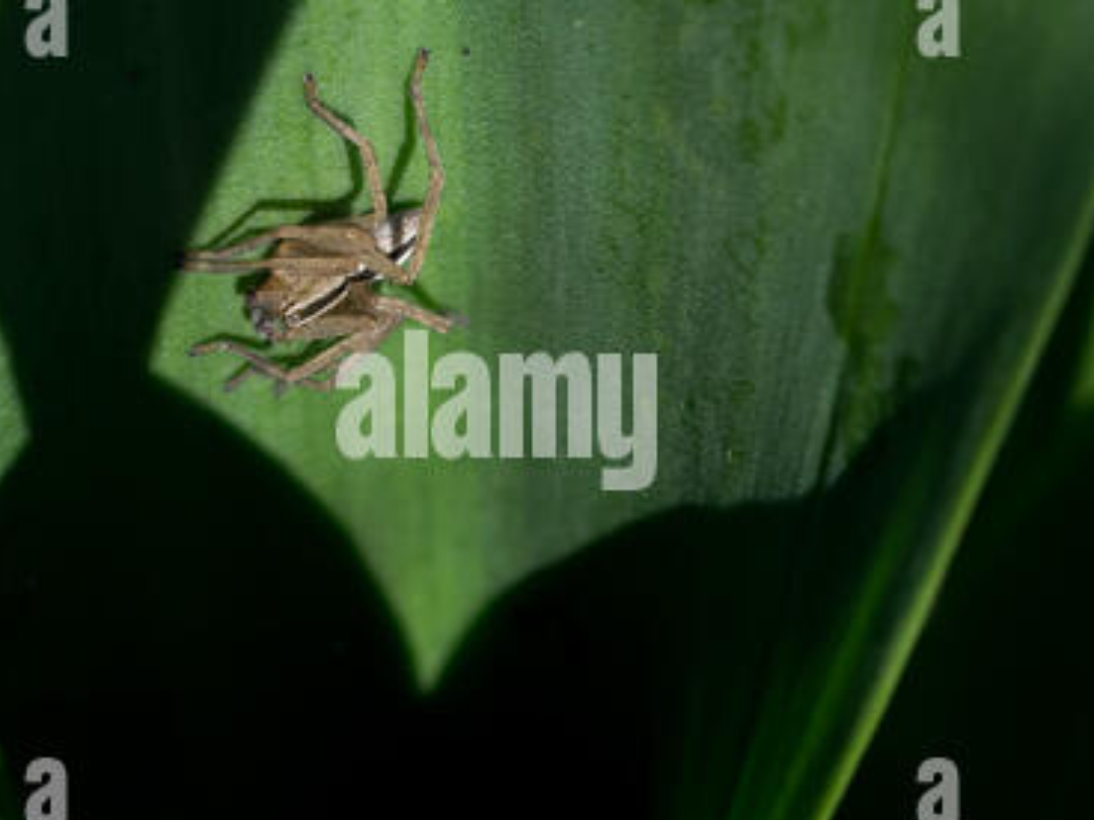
depth from camera for the spider located at column 334, row 268
Answer:
roughly 139 millimeters
How far does the spot at pixel column 607, row 301 lie from the point of view of this shot?
Answer:
roughly 118 millimeters
does the spot at pixel column 46, row 524 sit further than 200 millimeters away from the lens
(yes/no)
Answer:
no
Camera-to-spot at pixel column 334, row 655 range?
Answer:
roughly 120 millimeters
